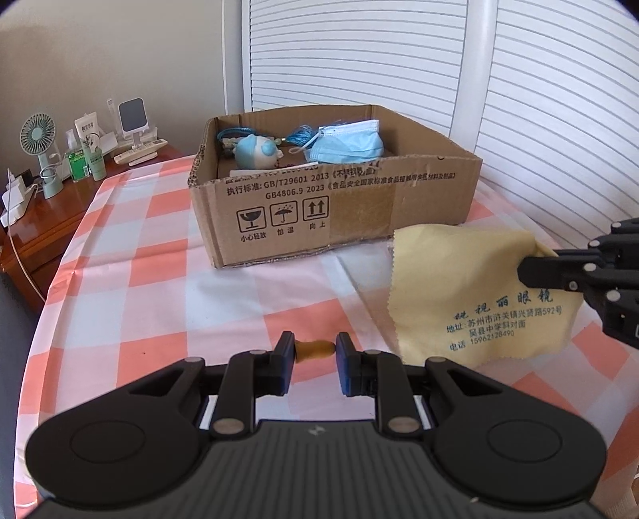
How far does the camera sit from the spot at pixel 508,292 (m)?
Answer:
Approx. 0.145 m.
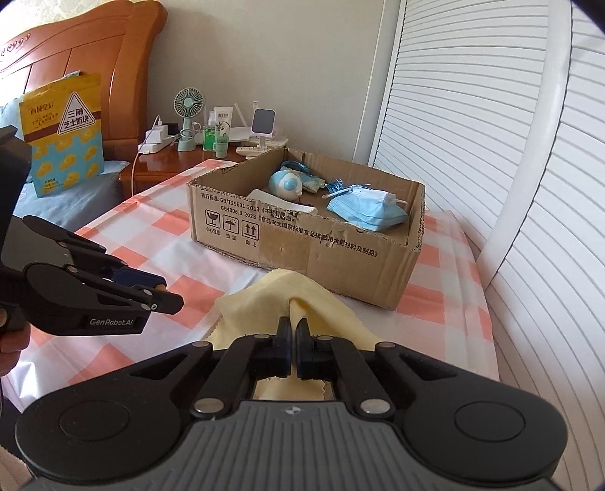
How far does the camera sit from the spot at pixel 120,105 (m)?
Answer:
Approx. 0.698 m.
